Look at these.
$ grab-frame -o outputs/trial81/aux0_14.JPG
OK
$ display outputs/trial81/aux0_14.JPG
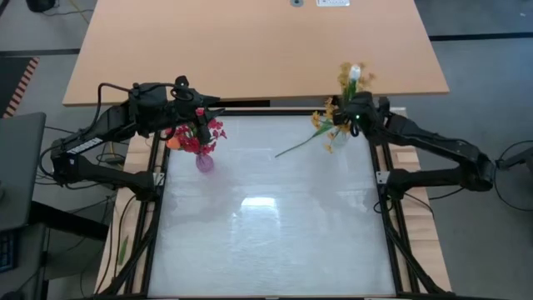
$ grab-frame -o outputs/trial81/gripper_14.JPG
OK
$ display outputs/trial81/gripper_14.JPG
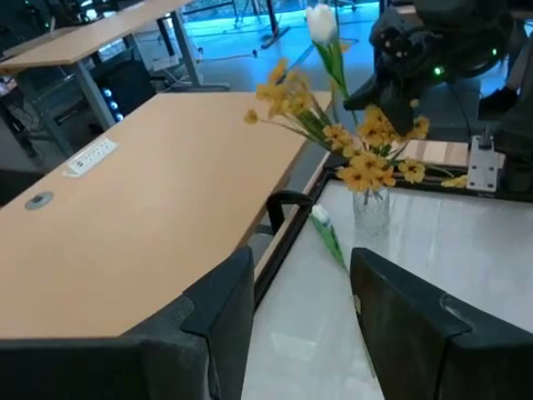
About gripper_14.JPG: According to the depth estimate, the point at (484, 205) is 0.68 meters from the camera.
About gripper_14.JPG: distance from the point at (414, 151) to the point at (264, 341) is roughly 0.57 meters
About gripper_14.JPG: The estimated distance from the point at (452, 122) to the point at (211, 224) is 2.01 meters.
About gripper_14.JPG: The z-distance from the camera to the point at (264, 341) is 0.56 meters.
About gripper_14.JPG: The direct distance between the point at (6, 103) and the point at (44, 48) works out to 0.84 meters.
